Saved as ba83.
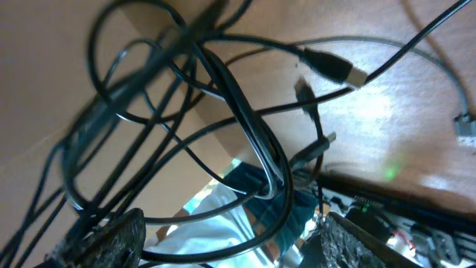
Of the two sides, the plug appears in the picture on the right.
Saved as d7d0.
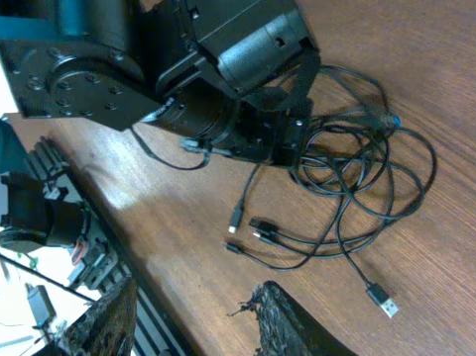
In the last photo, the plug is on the right.
